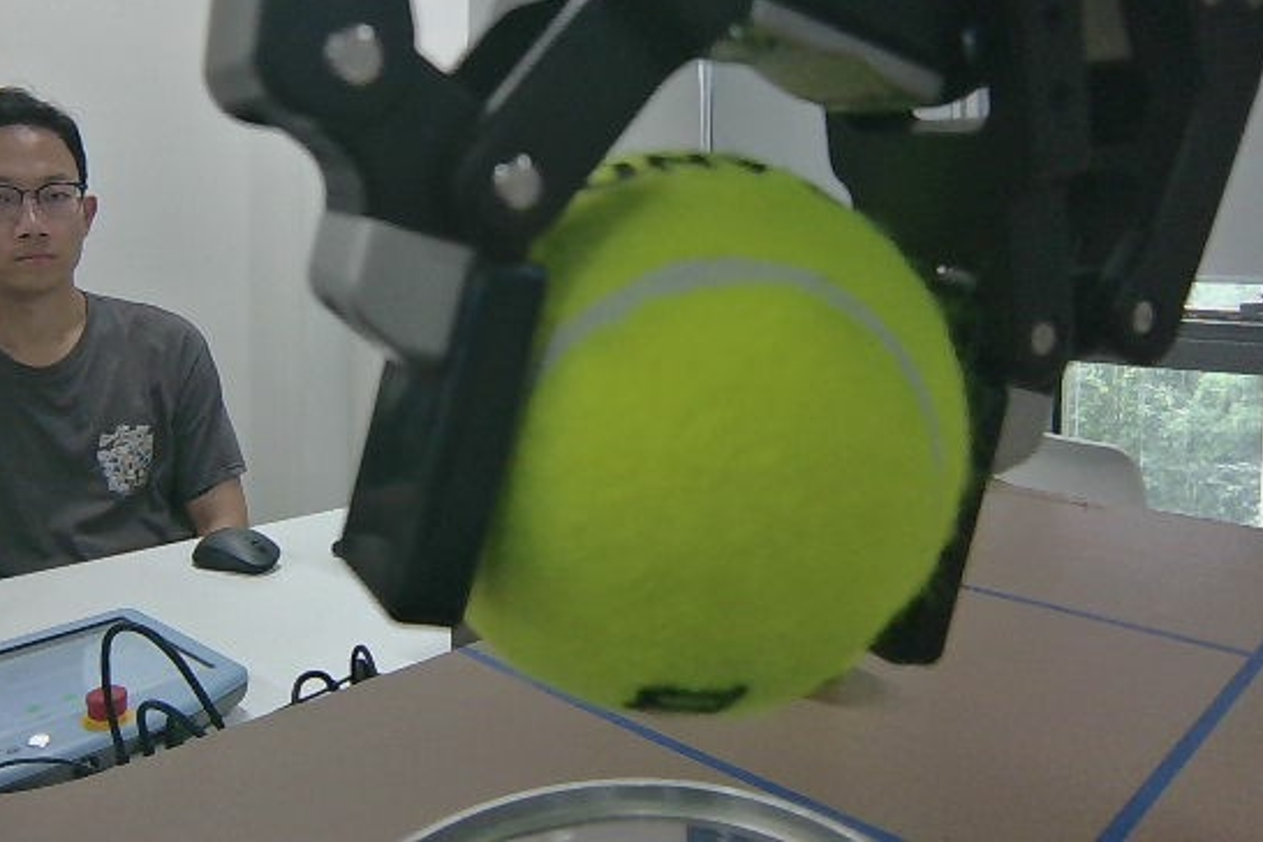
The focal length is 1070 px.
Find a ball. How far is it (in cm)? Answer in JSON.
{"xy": [741, 426], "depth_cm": 10.6}
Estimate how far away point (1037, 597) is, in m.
0.870
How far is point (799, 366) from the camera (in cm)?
10.8
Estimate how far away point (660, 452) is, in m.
0.105
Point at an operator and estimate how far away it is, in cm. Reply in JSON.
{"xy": [33, 403], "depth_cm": 139.3}
